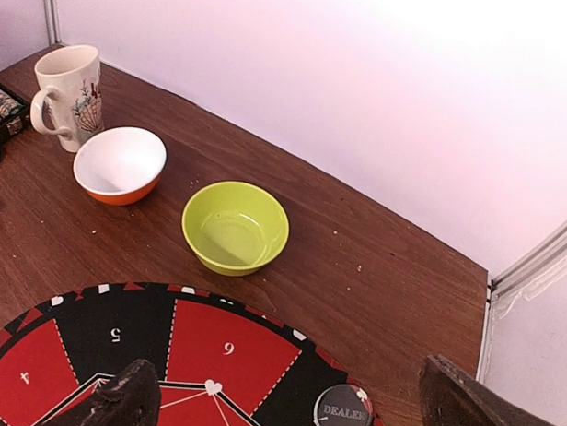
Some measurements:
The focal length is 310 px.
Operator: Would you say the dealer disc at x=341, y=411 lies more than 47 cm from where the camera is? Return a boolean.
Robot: false
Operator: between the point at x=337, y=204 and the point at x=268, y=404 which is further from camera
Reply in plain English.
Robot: Between the point at x=268, y=404 and the point at x=337, y=204, the one that lies farther from the camera is the point at x=337, y=204.
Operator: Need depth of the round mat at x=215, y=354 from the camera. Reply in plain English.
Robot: The camera is separated from the round mat at x=215, y=354 by 28.2 cm.
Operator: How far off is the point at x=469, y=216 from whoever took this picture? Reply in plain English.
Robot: The distance between the lens and the point at x=469, y=216 is 41.1 cm.
